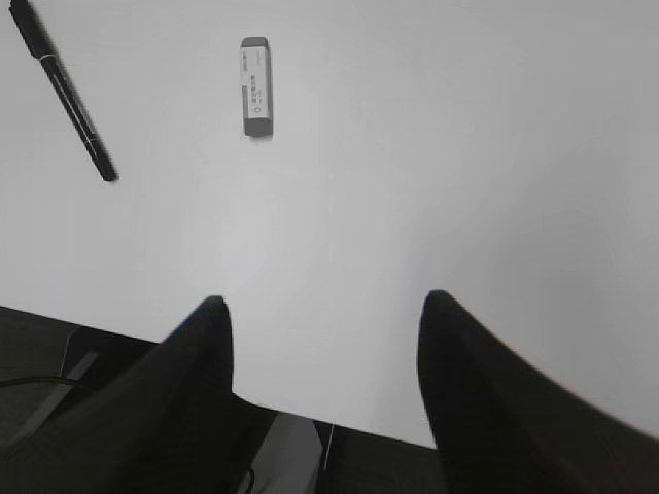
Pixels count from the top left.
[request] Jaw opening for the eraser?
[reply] 1.7 cm
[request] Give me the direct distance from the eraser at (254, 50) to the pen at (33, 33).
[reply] 14.2 cm
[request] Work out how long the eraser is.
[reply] 6.0 cm
